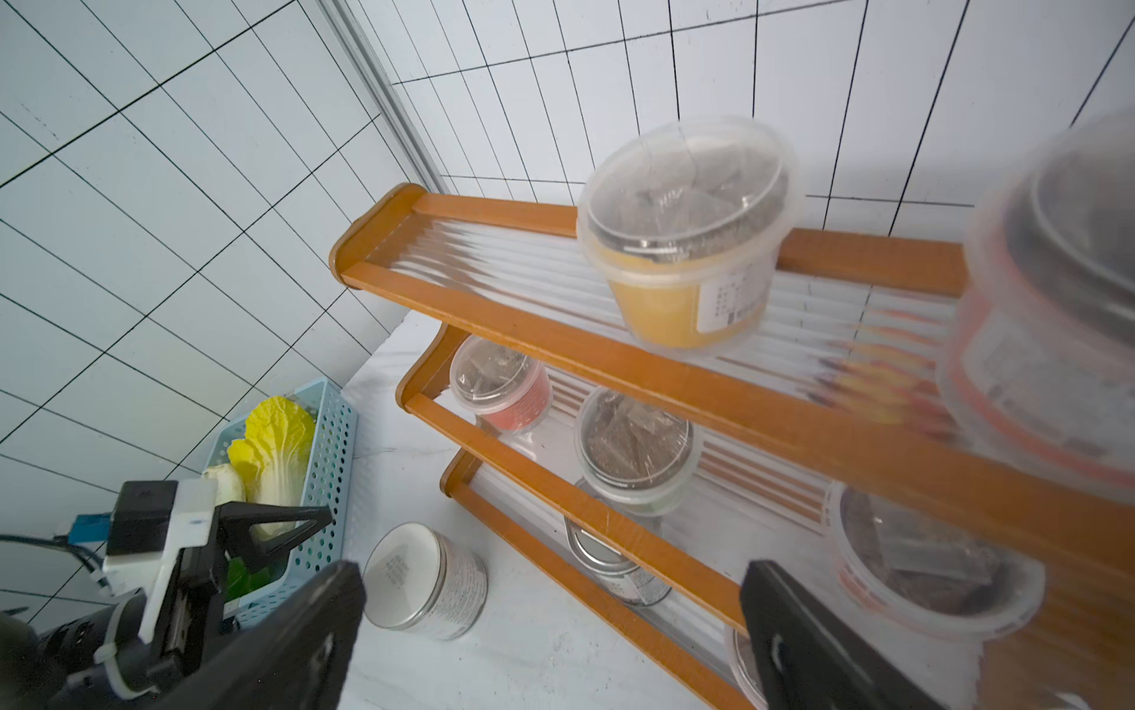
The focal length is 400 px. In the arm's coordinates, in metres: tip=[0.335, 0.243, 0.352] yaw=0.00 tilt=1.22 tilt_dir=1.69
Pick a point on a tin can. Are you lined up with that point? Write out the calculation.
Tin can: at (423, 578)
Where the gripper would land if it went straight down: (595, 616)
Offset right in the picture ~ -0.206 m
Offset up in the picture ~ 0.075 m
Picture right, in the arm's axes = (cos(yaw), sin(yaw)) = (cos(0.00), sin(0.00)) = (1.000, 0.000)
Picture up, in the arm's axes = (-sin(yaw), cos(yaw)) = (0.000, 1.000)
Move = offset right * picture right + offset up * picture up = -0.206 * (1.000, 0.000) + 0.075 * (0.000, 1.000) = (-0.206, 0.075) m
New position = tip + move = (0.335, 0.243) + (-0.206, 0.075) = (0.129, 0.318) m
Length of the move = sqrt((-0.206)**2 + 0.075**2) = 0.219 m
Lined up (within 0.02 m)? 0.219 >= 0.02, so no
